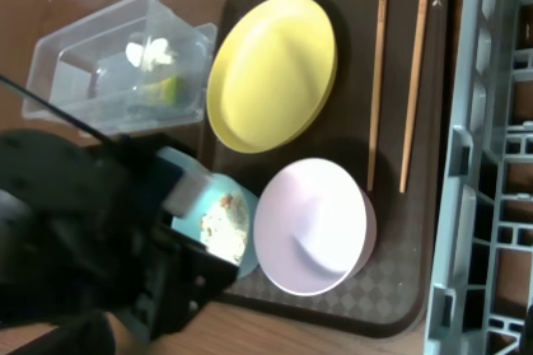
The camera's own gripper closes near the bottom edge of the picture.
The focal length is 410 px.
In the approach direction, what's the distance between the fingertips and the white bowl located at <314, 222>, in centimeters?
27.8 centimeters

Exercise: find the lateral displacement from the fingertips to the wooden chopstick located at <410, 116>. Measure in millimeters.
Right by 87 millimeters

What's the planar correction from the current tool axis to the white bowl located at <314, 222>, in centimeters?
Right by 0.3 centimeters and down by 11.9 centimeters

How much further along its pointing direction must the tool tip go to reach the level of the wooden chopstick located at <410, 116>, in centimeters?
28.9 centimeters

